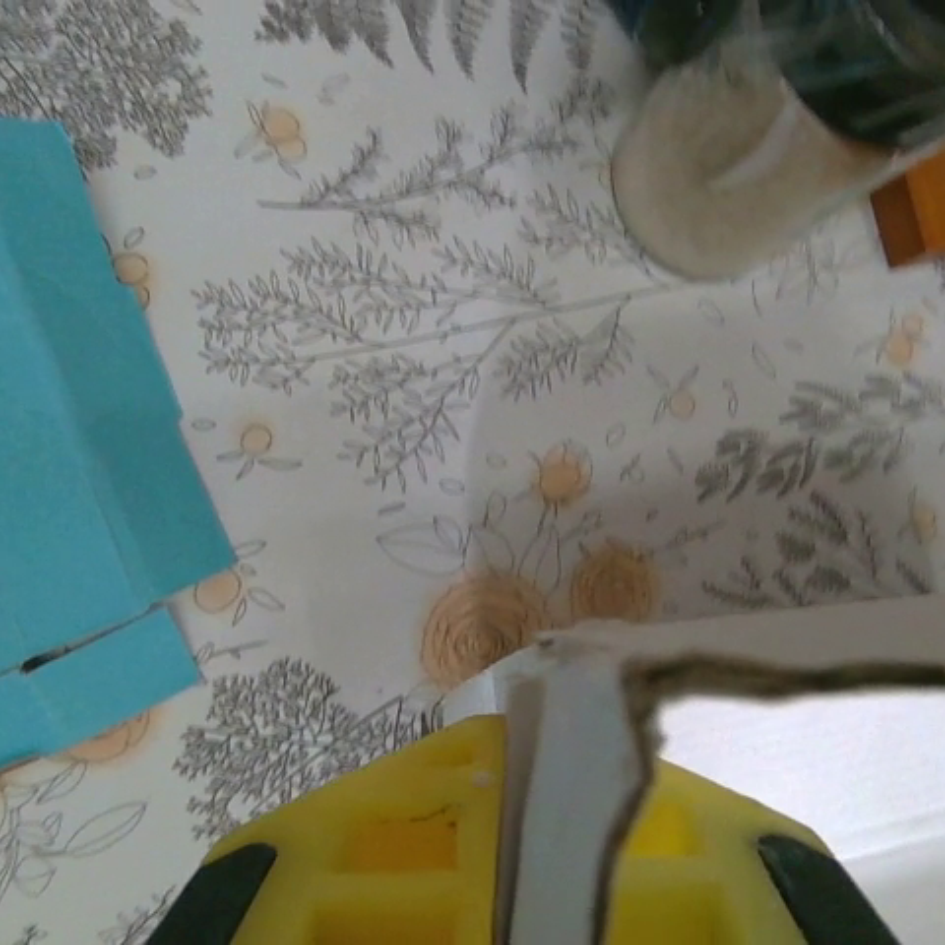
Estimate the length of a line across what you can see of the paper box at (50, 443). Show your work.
Actual span ≈ 15.9 cm
Endpoints: (50, 125), (50, 751)
Apparent span = 751 - 125 = 626 px
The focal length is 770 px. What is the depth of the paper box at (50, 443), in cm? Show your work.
Distance = focal length * actual span / apparent span = 770 * 15.9 / 626 = 19.6 cm
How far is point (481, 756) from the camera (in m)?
0.080
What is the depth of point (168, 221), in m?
0.216
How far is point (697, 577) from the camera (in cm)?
24.5
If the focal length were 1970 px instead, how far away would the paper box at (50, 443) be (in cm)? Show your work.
Distance = focal length * actual span / apparent span = 1970 * 15.9 / 626 = 50.0 cm
